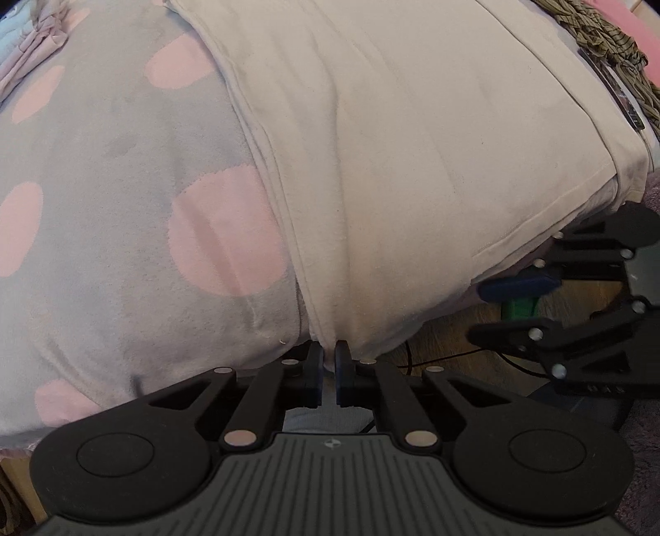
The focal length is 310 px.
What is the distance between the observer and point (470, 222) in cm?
16.5

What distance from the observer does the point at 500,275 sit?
18.2cm

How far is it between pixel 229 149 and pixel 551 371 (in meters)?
0.21

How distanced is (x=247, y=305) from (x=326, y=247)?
0.155 feet

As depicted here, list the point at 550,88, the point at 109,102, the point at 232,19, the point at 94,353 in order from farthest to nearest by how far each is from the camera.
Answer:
the point at 550,88, the point at 232,19, the point at 109,102, the point at 94,353

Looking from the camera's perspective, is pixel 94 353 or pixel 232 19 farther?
pixel 232 19

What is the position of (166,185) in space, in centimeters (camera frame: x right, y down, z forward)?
(-9.0, -4.9, 14.7)

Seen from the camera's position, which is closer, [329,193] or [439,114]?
[329,193]

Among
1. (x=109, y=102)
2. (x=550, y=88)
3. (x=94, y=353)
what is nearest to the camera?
(x=94, y=353)

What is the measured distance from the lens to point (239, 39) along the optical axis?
0.17 metres

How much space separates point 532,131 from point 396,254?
166 mm

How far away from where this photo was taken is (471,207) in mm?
166

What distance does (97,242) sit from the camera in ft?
0.45

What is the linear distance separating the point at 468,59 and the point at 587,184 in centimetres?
14.9

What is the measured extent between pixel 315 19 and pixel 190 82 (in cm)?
11.1

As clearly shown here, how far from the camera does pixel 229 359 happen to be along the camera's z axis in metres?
0.14

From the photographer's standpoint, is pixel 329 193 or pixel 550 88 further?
pixel 550 88

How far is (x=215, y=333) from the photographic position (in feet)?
0.46

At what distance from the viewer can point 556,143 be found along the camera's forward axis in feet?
0.62

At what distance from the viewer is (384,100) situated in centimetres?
16.9

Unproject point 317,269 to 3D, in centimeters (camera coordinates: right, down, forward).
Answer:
(-0.7, -0.3, 14.6)

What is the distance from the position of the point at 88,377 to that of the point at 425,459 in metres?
0.17

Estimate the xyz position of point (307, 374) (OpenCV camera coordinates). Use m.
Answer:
(-0.008, 0.034, 0.103)
